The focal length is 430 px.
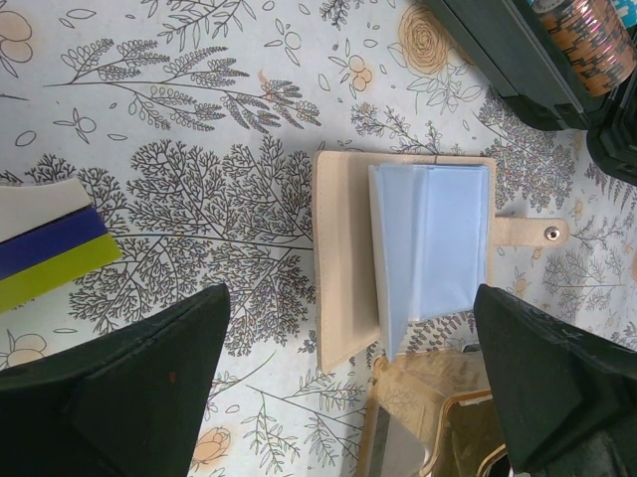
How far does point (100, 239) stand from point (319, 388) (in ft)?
0.480

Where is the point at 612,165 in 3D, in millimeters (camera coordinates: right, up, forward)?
(201, 50, 273)

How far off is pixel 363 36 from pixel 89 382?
0.206m

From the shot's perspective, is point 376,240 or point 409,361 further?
point 409,361

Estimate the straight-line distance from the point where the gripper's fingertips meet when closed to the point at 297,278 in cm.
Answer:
8.0

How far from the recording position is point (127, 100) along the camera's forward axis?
0.580 ft

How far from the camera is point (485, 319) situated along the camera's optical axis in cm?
13.5

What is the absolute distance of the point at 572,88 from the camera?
0.769ft

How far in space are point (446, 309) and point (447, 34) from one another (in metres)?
0.169

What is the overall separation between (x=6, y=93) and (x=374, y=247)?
0.161 metres

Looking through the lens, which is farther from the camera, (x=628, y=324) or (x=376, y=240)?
(x=628, y=324)

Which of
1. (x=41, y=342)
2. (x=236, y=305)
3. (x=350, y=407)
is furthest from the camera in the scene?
(x=350, y=407)

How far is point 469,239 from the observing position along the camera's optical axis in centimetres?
27.1

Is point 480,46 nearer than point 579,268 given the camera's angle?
Yes

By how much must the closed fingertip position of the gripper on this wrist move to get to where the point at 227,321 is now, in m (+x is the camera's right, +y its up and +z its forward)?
(-0.044, -0.008, 0.002)

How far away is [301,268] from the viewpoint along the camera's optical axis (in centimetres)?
22.6

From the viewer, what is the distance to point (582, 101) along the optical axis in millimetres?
242

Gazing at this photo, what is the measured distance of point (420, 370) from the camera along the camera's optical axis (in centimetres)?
24.6

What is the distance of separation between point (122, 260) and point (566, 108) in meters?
0.252

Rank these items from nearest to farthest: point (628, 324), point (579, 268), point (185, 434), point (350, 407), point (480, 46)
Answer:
1. point (185, 434)
2. point (480, 46)
3. point (350, 407)
4. point (579, 268)
5. point (628, 324)

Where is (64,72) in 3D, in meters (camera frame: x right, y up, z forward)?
(-0.093, 0.061, 0.166)

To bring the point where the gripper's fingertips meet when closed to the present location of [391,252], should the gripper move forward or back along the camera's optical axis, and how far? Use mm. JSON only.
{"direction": "forward", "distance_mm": 72}

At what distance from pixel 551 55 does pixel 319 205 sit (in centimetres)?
15.1

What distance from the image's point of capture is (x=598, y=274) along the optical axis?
38.2 cm

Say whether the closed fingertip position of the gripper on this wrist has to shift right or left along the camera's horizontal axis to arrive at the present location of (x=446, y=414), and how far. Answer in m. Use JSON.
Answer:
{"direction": "right", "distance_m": 0.050}

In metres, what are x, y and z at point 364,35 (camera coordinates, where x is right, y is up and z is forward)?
(0.025, 0.106, 0.222)

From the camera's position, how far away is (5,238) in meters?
0.139
